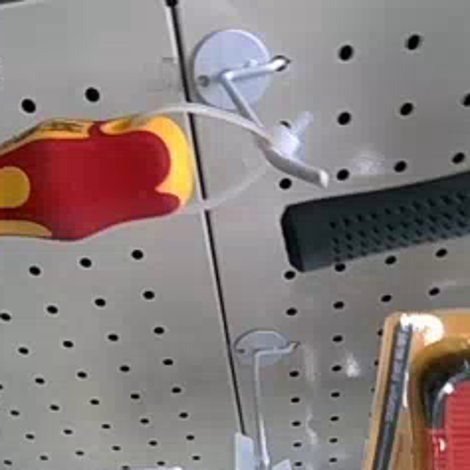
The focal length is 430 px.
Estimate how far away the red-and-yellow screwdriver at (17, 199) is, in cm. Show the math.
Actual span ≈ 2.6 cm
Opposite edges: (11, 139), (21, 237)
Span in pixels = √((21 − 11)² + (237 − 139)²) = 99 px
Depth = focal length × actual span / span in pixels = 430 × 2.6 / 99 = 11.3 cm
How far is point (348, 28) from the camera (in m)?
0.18
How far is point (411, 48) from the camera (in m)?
0.19
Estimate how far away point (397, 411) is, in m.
0.20
